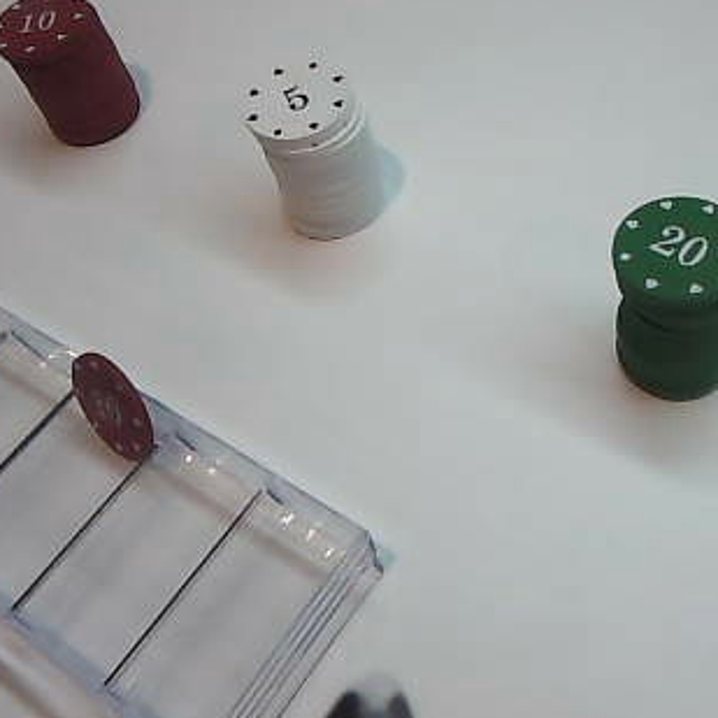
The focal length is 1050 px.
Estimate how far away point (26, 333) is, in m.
0.390
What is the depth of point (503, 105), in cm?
42.5
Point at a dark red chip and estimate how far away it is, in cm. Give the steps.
Location: (112, 405)
Opposite edges: (79, 355), (147, 458)
Apparent span = sqrt((147 - 79)^2 + (458 - 355)^2) = 123 px
Real span: about 3.9 cm
Distance from the camera = focal length * real span / apparent span = 1050 * 3.9 / 123 = 33.3 cm
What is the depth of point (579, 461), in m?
0.328
